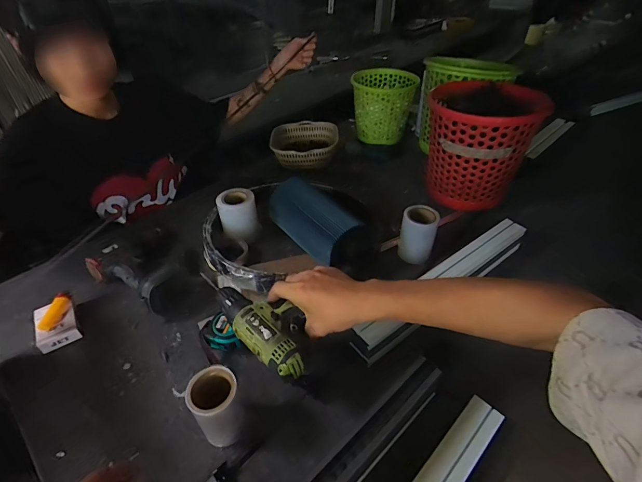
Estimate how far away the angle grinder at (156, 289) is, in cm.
66.8
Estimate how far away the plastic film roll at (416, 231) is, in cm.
70.5
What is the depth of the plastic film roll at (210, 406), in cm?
45.9
